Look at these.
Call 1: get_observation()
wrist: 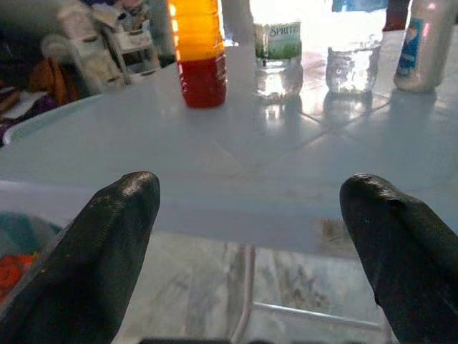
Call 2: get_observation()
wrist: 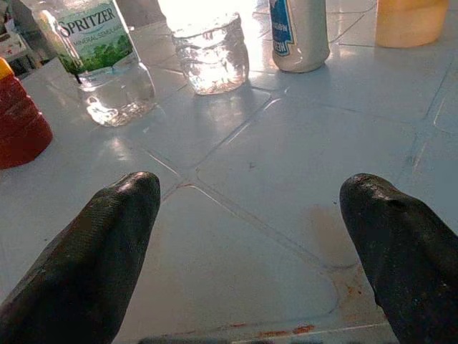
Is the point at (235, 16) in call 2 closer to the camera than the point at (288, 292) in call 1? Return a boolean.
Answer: true
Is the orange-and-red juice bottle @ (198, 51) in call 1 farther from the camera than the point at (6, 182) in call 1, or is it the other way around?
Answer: orange-and-red juice bottle @ (198, 51) in call 1
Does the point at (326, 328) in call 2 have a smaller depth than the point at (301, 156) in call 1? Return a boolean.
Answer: true
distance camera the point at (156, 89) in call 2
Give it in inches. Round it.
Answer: 12
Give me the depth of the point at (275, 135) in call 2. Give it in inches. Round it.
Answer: 8
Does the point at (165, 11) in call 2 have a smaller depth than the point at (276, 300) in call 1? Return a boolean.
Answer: true
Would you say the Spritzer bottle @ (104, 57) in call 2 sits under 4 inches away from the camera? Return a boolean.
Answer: false
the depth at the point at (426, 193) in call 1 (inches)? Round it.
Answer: 8
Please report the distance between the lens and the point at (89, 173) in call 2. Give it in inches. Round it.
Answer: 8
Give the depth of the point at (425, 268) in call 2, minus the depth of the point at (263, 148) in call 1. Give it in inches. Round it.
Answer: -8
